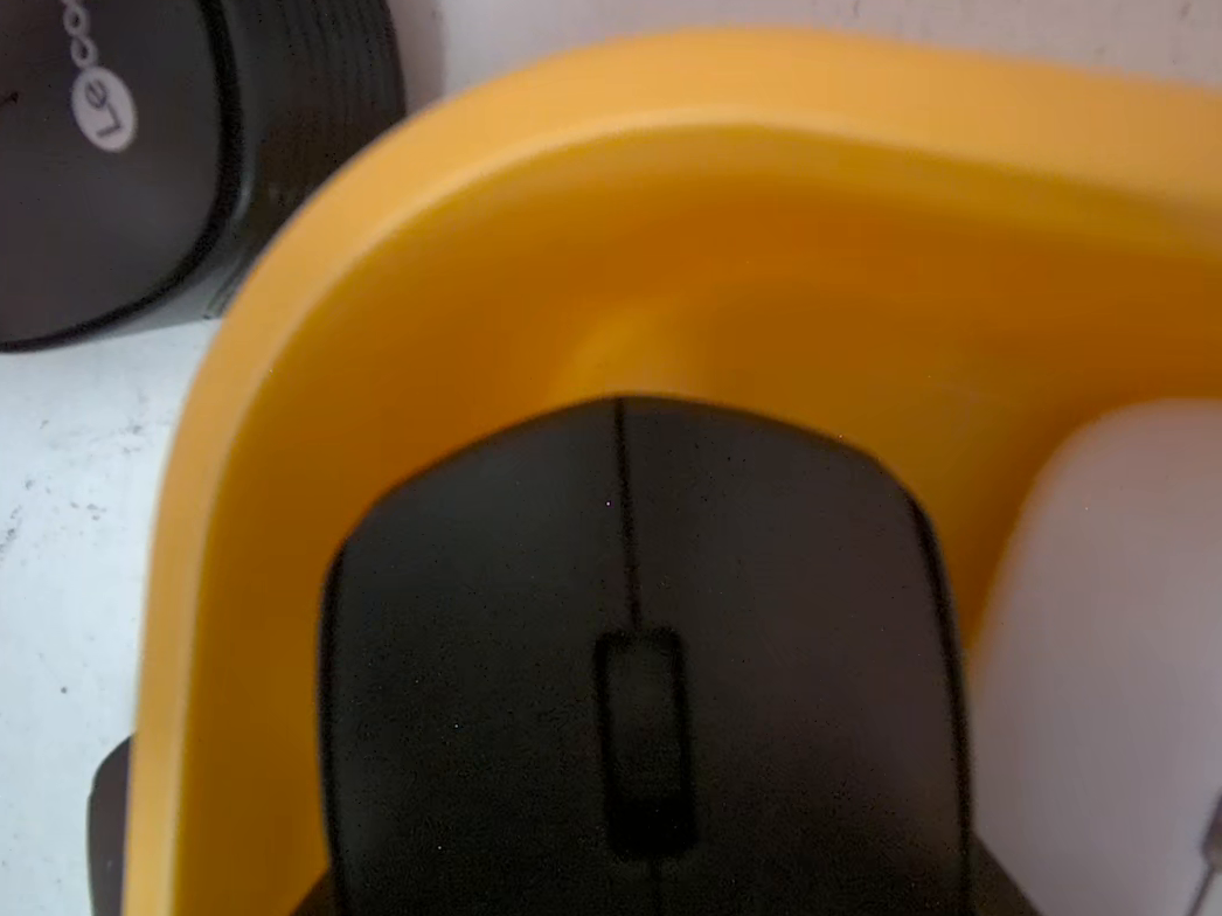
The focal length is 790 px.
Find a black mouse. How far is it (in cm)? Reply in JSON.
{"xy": [566, 834], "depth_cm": 6.9}
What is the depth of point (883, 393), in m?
0.115
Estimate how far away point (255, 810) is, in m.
0.097
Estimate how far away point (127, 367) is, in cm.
15.0
